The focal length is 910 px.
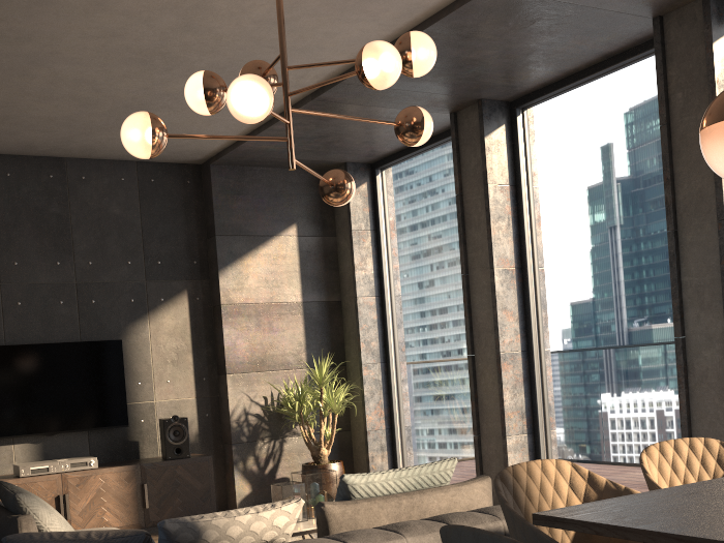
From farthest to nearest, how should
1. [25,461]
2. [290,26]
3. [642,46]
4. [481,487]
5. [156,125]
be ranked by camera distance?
[25,461]
[642,46]
[290,26]
[156,125]
[481,487]

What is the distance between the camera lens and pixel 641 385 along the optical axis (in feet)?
18.9

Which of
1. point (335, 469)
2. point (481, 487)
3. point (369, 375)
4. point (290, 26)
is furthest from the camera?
point (369, 375)

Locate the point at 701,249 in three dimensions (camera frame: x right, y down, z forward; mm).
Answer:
(1864, -113, 5095)

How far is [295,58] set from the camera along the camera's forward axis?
18.7ft

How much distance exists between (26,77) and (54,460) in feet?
9.48

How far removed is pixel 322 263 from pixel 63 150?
7.96ft

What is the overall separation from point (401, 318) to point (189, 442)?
2167mm

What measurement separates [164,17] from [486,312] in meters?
3.06

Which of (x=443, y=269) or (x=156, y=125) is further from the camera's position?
(x=443, y=269)

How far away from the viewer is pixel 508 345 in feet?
21.5

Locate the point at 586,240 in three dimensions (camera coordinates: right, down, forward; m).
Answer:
(1.50, -0.20, 6.20)

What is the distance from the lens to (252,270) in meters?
8.05

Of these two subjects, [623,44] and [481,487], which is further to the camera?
[623,44]

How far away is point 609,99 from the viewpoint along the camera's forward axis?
605 centimetres

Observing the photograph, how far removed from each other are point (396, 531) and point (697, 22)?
11.4 ft

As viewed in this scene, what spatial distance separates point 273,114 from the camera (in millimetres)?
3941

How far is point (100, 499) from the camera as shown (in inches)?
267

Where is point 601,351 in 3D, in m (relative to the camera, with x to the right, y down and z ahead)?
(1.59, 0.53, 6.07)

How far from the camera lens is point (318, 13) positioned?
5051 millimetres

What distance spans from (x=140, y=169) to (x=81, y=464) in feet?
8.42

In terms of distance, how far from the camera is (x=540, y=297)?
658 cm

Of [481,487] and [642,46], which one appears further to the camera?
[642,46]
